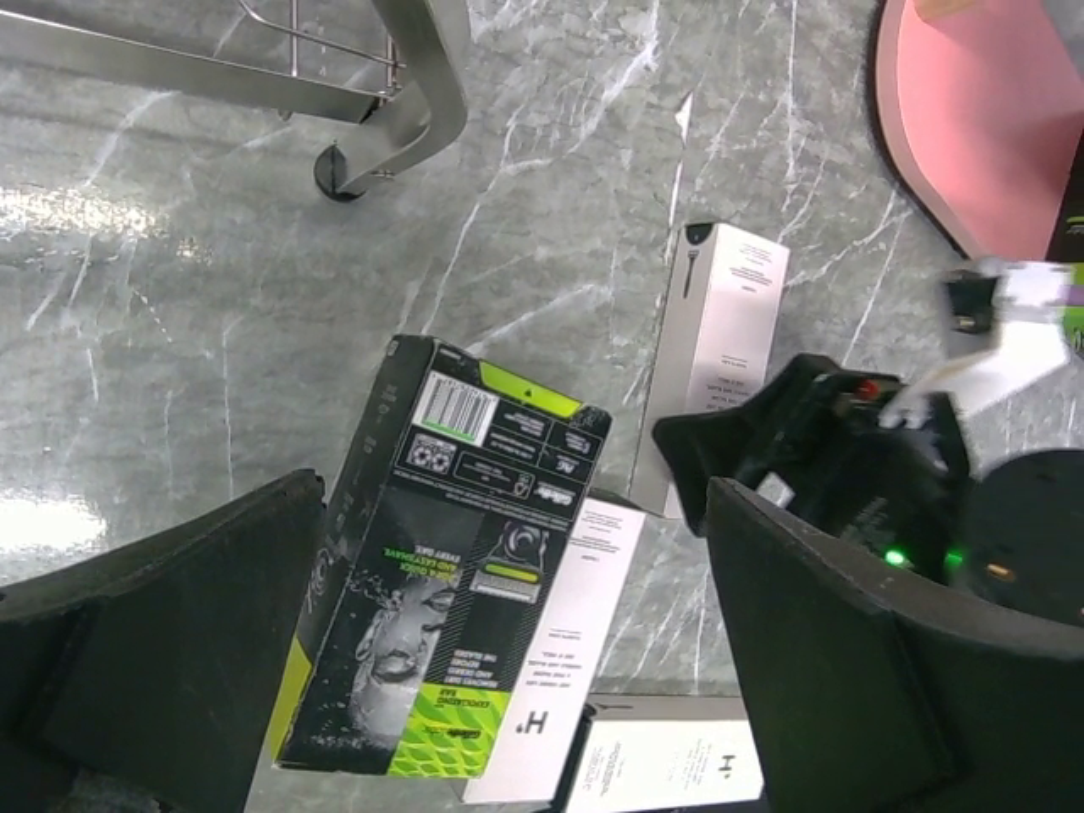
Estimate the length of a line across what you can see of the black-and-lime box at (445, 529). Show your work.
Physical size ≈ 17.7 cm
Endpoints: (356, 771), (504, 371)
Apparent size = √((504 - 356)² + (771 - 371)²) = 427 px
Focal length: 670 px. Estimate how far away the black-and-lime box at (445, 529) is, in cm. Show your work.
Distance from the camera = focal length × physical size / apparent size = 670 × 17.7 / 427 = 27.8 cm
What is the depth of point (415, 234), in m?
0.31
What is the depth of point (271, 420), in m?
0.29
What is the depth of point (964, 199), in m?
0.48
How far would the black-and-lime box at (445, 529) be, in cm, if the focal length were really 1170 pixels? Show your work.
Distance from the camera = focal length × physical size / apparent size = 1170 × 17.7 / 427 = 48.5 cm
